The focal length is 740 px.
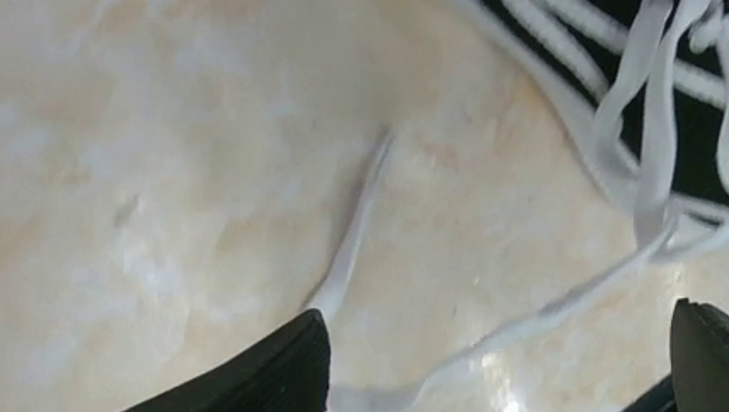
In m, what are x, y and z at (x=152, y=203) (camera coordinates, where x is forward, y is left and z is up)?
(0.228, 0.059, 0.000)

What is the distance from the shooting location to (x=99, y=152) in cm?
21.9

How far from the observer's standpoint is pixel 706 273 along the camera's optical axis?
0.34m

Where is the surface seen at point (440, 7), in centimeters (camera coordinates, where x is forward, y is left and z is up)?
(24.6, -2.6, 6.6)

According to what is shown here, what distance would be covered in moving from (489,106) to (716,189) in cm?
8.6

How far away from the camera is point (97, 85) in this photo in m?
0.21

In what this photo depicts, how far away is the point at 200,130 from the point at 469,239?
0.11 metres

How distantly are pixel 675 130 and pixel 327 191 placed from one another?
11.2 centimetres

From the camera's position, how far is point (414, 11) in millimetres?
243

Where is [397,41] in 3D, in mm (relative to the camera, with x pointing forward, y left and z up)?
(243, -12, 53)

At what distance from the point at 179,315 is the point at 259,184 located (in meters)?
0.05

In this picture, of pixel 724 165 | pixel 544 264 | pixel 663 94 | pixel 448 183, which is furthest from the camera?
pixel 544 264

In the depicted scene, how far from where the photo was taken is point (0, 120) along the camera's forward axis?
8.17 inches

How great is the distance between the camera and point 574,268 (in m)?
0.30

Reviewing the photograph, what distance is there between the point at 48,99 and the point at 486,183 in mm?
142

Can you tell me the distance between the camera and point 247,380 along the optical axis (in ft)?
0.34

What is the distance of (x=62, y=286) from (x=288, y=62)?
0.296 feet

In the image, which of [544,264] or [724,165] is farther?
[544,264]

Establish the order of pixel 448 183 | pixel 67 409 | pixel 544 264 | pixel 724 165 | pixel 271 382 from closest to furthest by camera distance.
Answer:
pixel 271 382, pixel 724 165, pixel 67 409, pixel 448 183, pixel 544 264

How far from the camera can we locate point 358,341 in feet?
0.89

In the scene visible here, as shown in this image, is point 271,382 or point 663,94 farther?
point 663,94

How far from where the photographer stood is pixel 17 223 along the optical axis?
21.6cm

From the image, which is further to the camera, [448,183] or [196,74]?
[448,183]
